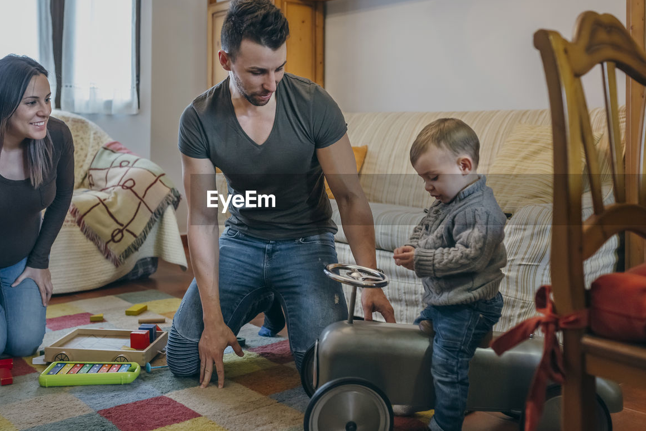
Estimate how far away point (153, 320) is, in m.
2.33
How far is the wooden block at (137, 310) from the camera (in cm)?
248.0
